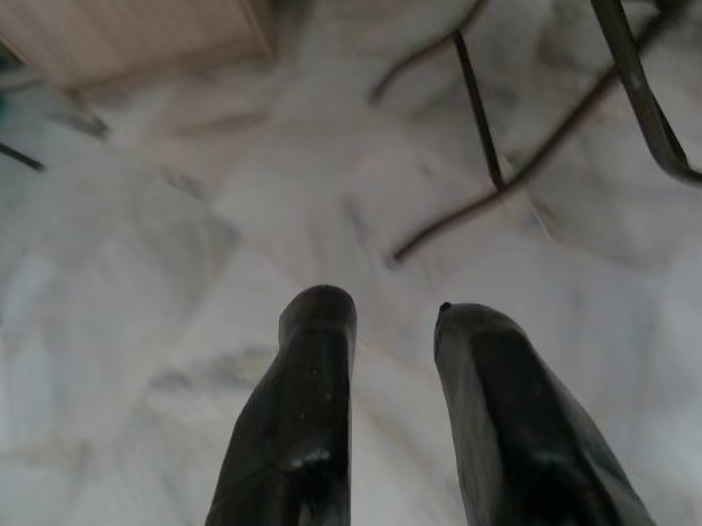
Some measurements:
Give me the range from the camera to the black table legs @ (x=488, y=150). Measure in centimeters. 82.1 cm or so.
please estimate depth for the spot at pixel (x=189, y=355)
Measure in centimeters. 85.6 cm or so.
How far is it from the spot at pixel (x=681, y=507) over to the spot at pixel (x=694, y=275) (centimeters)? ~37.0 cm
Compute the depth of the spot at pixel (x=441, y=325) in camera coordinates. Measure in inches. It's 4.8 in away.
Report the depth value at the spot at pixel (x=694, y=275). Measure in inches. 29.9 in from the camera.
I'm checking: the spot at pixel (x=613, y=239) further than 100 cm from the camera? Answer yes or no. no
